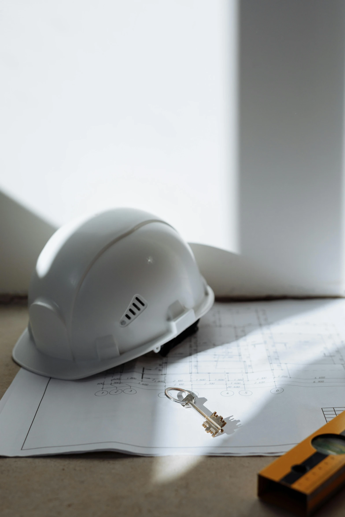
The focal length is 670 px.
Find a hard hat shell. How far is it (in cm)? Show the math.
Pixel: (109, 295)
Edges: (13, 355), (187, 244)
Apparent size = sqrt((187 - 13)^2 + (355 - 244)^2) = 206 px
Real size: about 28.1 cm
Depth = focal length * real size / apparent size = 670 * 28.1 / 206 = 91.4 cm
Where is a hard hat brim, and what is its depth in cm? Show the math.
Pixel: (94, 366)
Edges: (18, 363), (210, 307)
Apparent size = sqrt((210 - 18)^2 + (363 - 307)^2) = 200 px
Real size: about 27.5 cm
Depth = focal length * real size / apparent size = 670 * 27.5 / 200 = 92.1 cm
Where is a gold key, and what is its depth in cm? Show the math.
Pixel: (209, 421)
Edges: (166, 387), (223, 431)
Apparent size = sqrt((223 - 166)^2 + (431 - 387)^2) = 72 px
Real size: about 8.6 cm
Depth = focal length * real size / apparent size = 670 * 8.6 / 72 = 80.0 cm
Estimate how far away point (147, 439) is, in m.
0.80
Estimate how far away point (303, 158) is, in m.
1.07
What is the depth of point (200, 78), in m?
1.04
